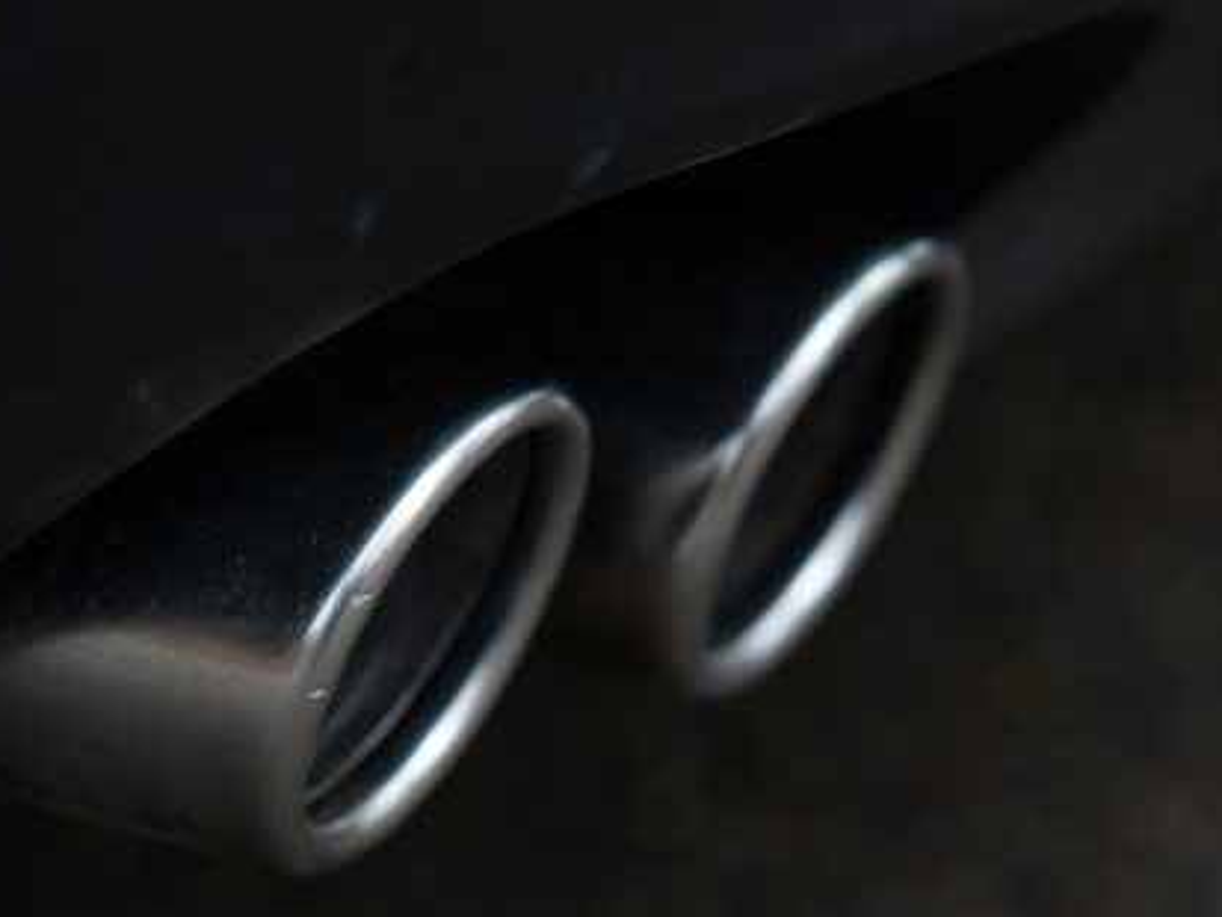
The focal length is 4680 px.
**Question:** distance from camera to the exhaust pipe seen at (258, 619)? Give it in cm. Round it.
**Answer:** 68

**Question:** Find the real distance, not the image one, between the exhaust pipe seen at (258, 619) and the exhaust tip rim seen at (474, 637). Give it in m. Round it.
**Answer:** 0.09

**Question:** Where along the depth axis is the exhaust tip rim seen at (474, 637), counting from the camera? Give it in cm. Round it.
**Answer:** 77

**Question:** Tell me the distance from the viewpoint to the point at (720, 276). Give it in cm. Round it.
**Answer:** 79

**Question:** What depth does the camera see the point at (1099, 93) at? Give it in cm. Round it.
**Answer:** 87

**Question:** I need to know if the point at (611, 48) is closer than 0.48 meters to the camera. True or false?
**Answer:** false

